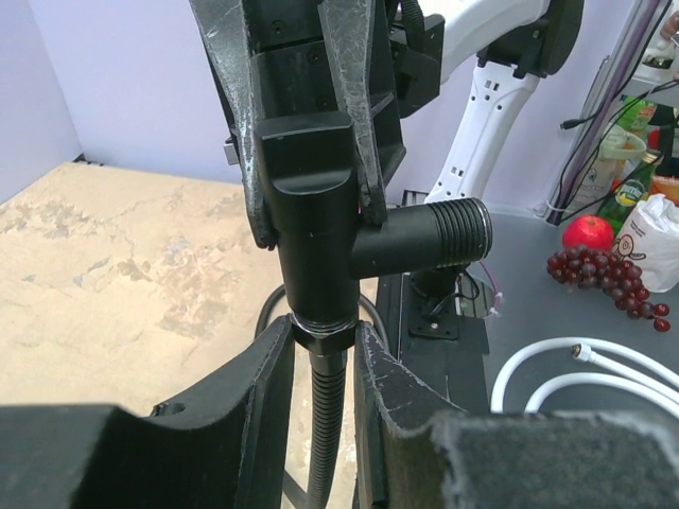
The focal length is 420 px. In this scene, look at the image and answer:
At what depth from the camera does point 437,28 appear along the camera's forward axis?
286 mm

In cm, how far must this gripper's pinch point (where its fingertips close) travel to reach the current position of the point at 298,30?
11.1

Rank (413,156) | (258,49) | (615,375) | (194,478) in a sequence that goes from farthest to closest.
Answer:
(413,156)
(615,375)
(258,49)
(194,478)

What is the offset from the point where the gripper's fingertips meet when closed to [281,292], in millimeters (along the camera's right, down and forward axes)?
(-90, 28, 484)

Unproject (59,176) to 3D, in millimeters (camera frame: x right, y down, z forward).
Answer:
(-586, -167, 837)

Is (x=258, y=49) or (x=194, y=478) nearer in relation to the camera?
(x=194, y=478)

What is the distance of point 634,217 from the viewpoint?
0.67 m

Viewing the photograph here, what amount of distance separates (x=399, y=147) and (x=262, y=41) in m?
0.07

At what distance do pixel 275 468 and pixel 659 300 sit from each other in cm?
77.4

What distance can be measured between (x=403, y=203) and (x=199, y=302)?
0.48 meters

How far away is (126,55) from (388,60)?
2.701 ft

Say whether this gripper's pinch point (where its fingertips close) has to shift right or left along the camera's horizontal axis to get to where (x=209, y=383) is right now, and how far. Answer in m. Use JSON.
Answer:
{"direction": "left", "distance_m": 0.020}

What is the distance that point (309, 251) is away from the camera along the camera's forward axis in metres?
0.11

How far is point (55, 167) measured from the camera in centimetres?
86.5

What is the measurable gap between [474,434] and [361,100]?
10.4cm

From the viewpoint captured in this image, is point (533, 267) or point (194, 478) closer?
point (194, 478)

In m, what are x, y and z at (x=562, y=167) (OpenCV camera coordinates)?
(0.413, -0.173, 0.782)

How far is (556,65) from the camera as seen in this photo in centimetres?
44.2

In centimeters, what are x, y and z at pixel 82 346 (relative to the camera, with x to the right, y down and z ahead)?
(-34.4, 11.5, 53.4)

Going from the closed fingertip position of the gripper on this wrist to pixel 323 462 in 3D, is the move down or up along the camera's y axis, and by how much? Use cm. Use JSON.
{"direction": "down", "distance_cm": 6.6}

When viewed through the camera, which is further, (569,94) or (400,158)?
(569,94)

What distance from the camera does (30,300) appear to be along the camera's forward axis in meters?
0.58

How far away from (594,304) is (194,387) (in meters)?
0.71

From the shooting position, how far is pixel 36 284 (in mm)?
609

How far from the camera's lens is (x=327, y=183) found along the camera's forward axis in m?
0.10

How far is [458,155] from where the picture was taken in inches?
20.07

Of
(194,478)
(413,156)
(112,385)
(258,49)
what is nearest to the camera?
(194,478)
